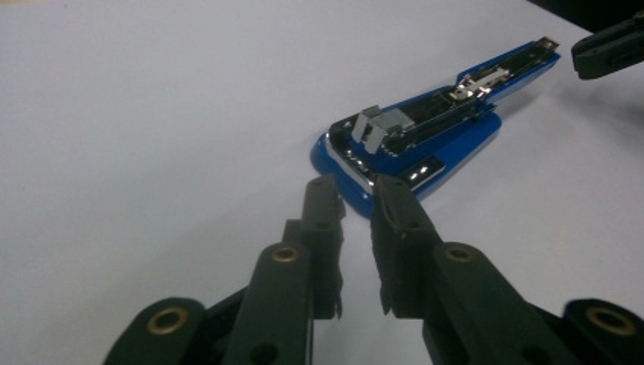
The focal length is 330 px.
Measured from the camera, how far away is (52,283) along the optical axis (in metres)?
0.12

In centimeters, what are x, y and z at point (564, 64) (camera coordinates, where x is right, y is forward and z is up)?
(24.8, 33.5, 12.1)

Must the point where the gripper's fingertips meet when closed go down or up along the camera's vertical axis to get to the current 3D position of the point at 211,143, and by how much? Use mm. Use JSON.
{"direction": "up", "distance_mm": 28}

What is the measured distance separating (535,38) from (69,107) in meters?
0.43

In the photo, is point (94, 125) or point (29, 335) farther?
point (94, 125)

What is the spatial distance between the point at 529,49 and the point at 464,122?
95 millimetres

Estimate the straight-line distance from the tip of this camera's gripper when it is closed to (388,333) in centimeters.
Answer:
5.5

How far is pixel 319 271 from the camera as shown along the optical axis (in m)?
0.08

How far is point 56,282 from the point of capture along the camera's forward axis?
0.12 meters

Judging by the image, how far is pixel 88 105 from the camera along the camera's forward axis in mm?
170

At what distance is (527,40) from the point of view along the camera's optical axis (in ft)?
1.17

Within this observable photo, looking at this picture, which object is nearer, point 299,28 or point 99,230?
point 99,230

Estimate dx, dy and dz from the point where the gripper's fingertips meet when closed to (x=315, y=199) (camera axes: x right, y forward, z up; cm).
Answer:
(-1.2, -2.1, 0.3)

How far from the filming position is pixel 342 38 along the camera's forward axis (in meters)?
0.27

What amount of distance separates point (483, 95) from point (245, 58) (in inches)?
6.13

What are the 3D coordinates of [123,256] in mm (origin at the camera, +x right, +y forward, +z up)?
(-77, 126, -28)

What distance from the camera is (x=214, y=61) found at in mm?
216

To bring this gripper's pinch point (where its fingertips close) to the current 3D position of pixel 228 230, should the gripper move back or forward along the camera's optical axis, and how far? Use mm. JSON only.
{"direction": "forward", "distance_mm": 28}

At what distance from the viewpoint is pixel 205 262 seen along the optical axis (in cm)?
13.1

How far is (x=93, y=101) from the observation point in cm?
17.3

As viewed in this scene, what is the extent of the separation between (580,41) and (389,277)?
0.971 ft

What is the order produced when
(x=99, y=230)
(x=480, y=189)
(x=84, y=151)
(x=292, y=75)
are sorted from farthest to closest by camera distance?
1. (x=292, y=75)
2. (x=480, y=189)
3. (x=84, y=151)
4. (x=99, y=230)

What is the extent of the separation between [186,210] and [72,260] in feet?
0.14

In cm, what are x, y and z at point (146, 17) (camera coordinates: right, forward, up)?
(-12.5, 23.2, 11.7)

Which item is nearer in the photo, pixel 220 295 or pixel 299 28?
pixel 220 295

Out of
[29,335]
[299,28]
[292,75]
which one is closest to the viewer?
[29,335]

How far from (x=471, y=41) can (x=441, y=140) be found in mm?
195
